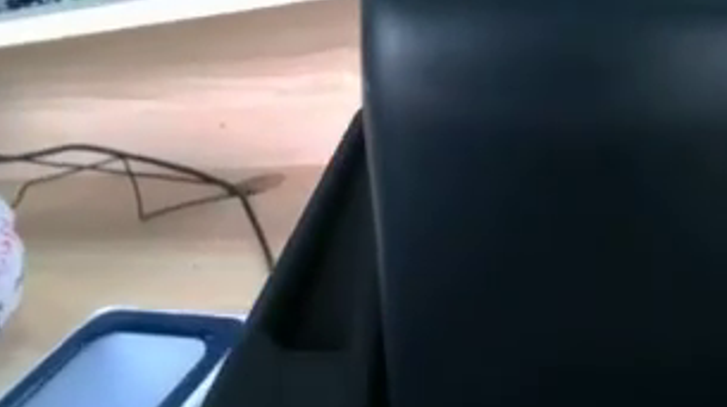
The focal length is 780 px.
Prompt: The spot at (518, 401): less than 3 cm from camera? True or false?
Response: false

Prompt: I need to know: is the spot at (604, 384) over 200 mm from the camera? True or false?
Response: false

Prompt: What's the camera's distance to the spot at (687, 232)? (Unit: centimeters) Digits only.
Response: 5.6

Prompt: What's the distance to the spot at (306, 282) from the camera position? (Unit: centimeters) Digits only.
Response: 9.2

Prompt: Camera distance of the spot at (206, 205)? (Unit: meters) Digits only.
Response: 0.663

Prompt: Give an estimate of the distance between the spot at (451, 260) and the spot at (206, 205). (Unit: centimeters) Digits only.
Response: 61.6

